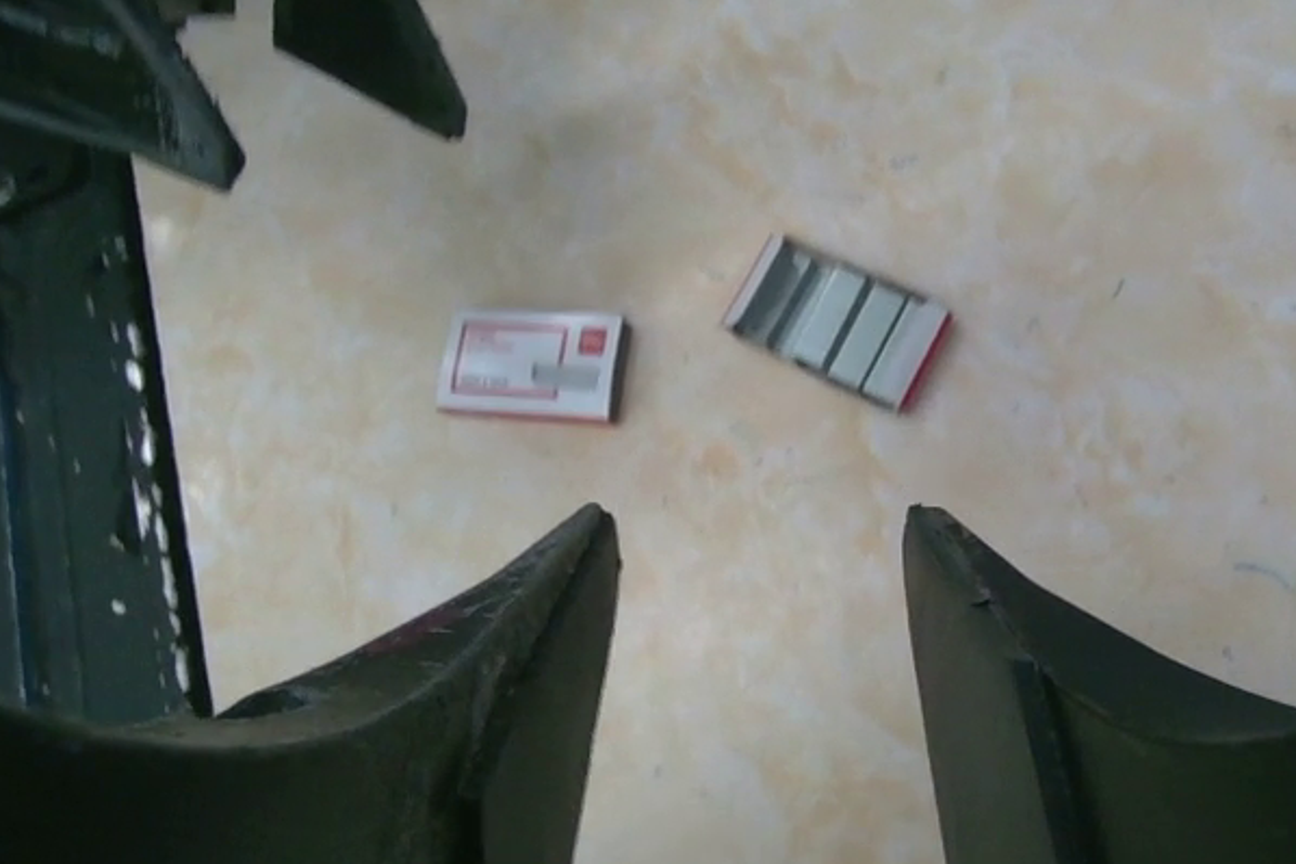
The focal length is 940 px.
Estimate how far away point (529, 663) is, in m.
0.104
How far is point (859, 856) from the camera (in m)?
0.291
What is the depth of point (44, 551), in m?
0.368
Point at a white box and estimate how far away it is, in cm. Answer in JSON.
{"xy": [529, 360], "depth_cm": 34.2}
